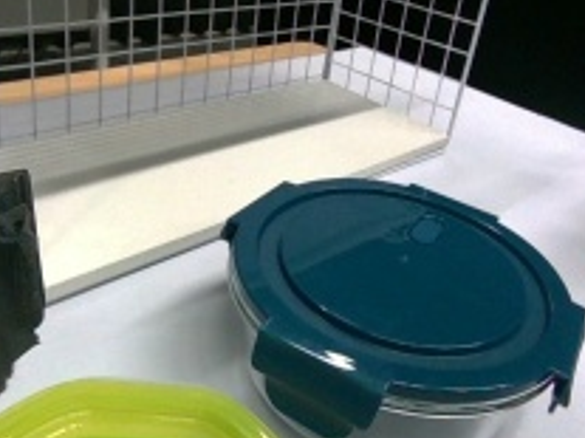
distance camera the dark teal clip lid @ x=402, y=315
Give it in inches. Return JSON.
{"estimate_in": 9.4}
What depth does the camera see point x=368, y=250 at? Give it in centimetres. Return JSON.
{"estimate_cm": 27.2}
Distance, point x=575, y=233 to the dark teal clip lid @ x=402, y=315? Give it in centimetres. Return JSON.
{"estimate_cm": 27.3}
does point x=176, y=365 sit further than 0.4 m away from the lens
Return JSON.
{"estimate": false}
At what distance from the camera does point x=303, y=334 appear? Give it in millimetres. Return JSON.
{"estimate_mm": 220}
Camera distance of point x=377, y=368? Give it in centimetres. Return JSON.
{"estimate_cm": 21.2}
